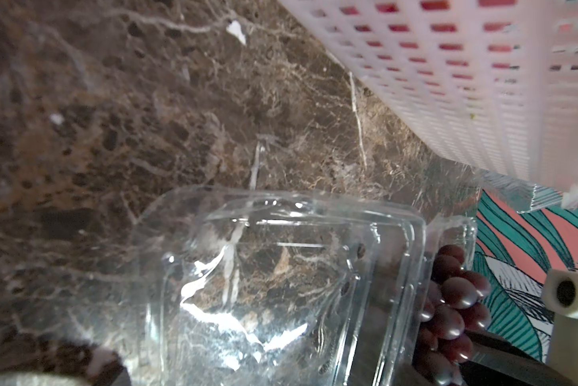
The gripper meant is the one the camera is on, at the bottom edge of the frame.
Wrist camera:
the white basket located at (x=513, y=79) approach depth from the fingertips: 41 millimeters.
the white basket left-right offset from the fingertips: Right 88 millimeters.
the container located at (x=282, y=283) offset left or right of the jaws: Right 13 millimeters.
TCP to the container located at (x=282, y=283) along tool axis: 57 millimeters.
wrist image vertical delta from the gripper's centerline to the white basket: Up 89 millimeters.
